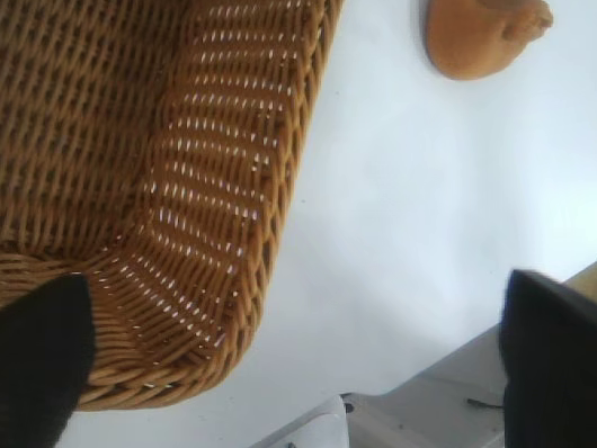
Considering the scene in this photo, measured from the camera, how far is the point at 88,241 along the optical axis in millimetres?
274

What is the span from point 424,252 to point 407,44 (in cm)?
16.0

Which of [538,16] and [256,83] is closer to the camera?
[256,83]

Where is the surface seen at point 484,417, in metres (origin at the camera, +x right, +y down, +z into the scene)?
(0.380, 0.393, 1.214)

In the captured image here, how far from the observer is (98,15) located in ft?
0.843

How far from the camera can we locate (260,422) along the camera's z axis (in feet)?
1.255

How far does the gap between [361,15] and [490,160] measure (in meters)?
0.190

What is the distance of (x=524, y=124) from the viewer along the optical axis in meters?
0.513

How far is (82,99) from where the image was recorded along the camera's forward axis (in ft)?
0.851

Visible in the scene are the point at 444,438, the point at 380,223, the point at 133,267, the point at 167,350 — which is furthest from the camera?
the point at 444,438

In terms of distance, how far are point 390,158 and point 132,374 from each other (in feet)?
0.836

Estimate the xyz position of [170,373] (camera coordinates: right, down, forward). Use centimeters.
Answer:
(-4.8, 5.6, 22.5)

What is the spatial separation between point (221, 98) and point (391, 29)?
0.174 m

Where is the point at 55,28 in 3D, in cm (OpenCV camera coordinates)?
(-10.3, -8.3, 24.6)

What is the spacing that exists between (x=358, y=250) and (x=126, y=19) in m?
0.220

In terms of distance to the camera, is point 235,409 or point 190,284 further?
point 235,409

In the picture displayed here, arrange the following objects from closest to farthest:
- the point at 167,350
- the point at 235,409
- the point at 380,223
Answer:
the point at 167,350 < the point at 235,409 < the point at 380,223

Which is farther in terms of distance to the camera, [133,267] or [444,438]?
[444,438]

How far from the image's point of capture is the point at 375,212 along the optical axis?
413mm

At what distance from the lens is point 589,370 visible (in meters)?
0.094

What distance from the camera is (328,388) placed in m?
0.417

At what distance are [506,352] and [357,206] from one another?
0.913 ft

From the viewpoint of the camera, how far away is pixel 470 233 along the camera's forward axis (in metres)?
0.493
